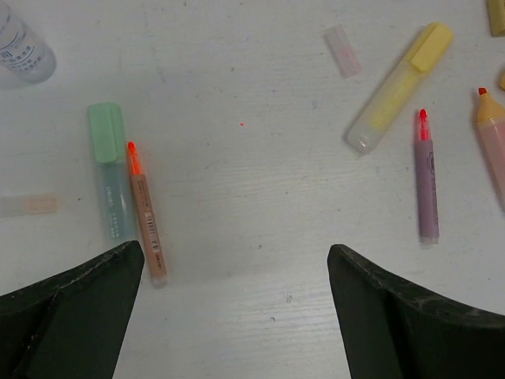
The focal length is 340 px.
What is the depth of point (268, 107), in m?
0.26
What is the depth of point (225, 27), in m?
0.26
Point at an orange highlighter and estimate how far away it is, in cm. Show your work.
Position in the image: (154, 256)
Opposite edges: (130, 142), (160, 285)
Span in the image = sqrt((160 - 130)^2 + (285 - 142)^2) = 146 px
True span ≈ 10.8 cm
Depth = focal length * true span / span in the image = 340 * 10.8 / 146 = 25.2 cm
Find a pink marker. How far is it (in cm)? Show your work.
Position in the image: (427, 200)
Opposite edges: (422, 110), (429, 243)
Span in the image = sqrt((429 - 422)^2 + (243 - 110)^2) = 133 px
True span ≈ 10.5 cm
Depth = focal length * true span / span in the image = 340 * 10.5 / 133 = 26.8 cm
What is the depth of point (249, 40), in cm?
26.5
